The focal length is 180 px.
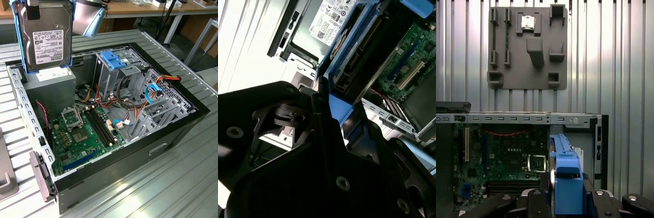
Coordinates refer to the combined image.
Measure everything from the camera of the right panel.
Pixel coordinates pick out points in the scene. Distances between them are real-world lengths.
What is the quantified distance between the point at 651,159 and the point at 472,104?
20.11 inches

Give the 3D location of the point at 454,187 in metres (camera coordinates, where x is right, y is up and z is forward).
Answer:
(-0.235, -0.204, 0.468)

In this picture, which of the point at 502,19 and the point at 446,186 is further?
the point at 502,19

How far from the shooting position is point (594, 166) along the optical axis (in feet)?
1.028

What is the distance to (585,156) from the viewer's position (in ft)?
1.058

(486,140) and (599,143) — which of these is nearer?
(599,143)

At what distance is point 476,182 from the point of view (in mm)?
471

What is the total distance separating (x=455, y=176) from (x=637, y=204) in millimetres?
488

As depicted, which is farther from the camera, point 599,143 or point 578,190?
point 599,143

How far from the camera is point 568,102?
48.3cm

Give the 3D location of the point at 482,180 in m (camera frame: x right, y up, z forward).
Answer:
(-0.164, -0.187, 0.470)

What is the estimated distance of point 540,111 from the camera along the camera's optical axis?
484 millimetres

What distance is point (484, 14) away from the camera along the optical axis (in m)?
0.492

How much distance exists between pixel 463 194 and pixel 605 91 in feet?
1.521

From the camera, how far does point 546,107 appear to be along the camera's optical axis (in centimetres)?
48.4

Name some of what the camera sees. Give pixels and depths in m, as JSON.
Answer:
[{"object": "matte grey fixture plate", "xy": [527, 47], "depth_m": 0.341}]

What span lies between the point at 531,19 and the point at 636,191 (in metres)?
0.540

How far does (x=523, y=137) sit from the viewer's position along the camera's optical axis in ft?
1.527
